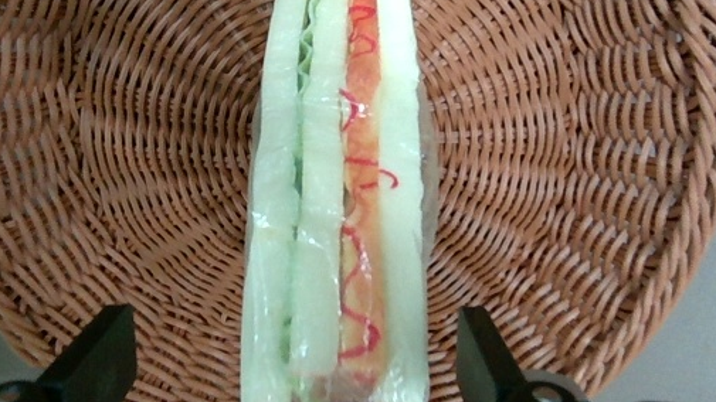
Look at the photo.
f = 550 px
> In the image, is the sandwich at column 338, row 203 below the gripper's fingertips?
No.
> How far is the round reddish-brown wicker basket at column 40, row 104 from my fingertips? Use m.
0.14
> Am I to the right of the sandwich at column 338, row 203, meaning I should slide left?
No.
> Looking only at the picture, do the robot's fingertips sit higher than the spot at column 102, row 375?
Yes.
